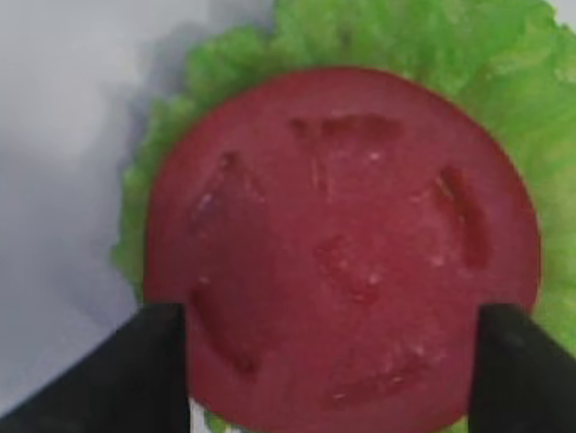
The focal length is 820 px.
Where along the depth axis is the surface at (406, 93), counting from the camera?
(1) 16.4 centimetres
(2) 26.3 centimetres
1
please estimate depth for the surface at (103, 423)
(1) 8.5 centimetres
(2) 5.2 centimetres
(3) 1.9 centimetres
(4) 3.1 centimetres
1
How far from the camera would you say the surface at (214, 98) is?
(1) 49.1 centimetres
(2) 29.0 centimetres
(3) 17.1 centimetres
3
Measure how far the surface at (519, 263) and the surface at (103, 423) are from each other.
(1) 4.6 centimetres
(2) 10.8 centimetres
(3) 3.0 centimetres
(4) 7.0 centimetres
2
From the camera, how far is the surface at (250, 16)?
(1) 18.7 centimetres
(2) 27.1 centimetres
1
